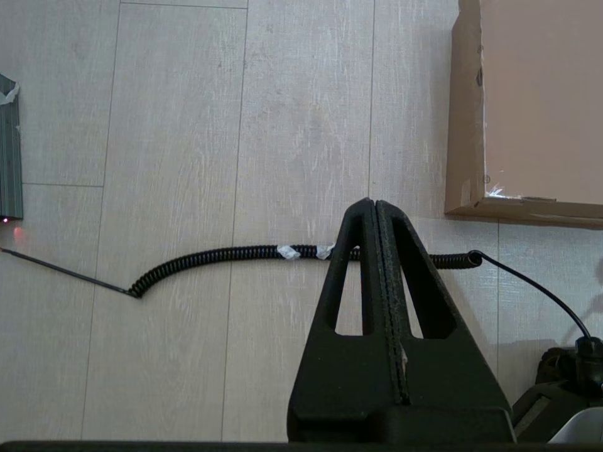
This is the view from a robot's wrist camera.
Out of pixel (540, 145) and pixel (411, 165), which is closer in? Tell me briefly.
It's pixel (540, 145).

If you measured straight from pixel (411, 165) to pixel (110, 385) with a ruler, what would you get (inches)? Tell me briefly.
I get 21.4 inches.

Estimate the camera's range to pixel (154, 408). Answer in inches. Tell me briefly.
The depth is 23.4 inches.

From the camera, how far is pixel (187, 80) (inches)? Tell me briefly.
25.2 inches or so.

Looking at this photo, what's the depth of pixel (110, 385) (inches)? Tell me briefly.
23.6 inches, roughly.

